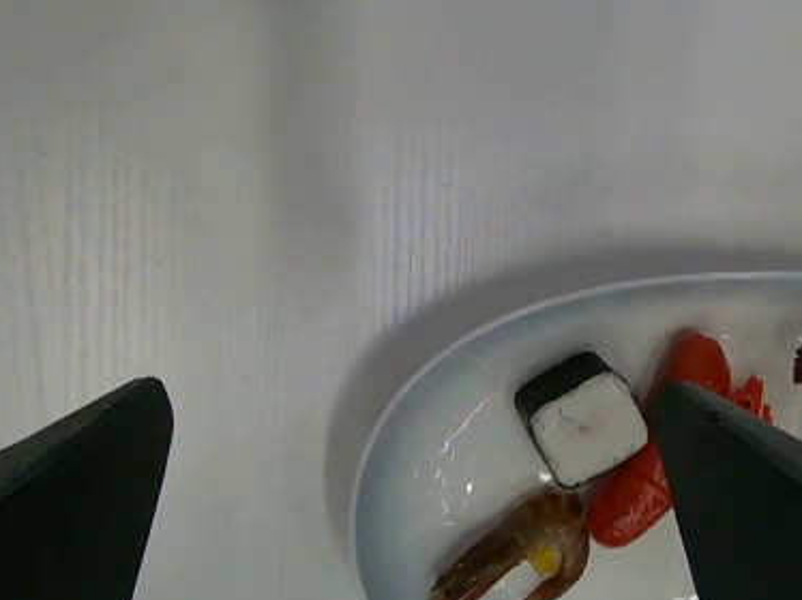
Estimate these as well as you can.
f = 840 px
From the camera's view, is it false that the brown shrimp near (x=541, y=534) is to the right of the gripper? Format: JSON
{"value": "no"}

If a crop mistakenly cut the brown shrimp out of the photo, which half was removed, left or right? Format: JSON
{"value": "right"}

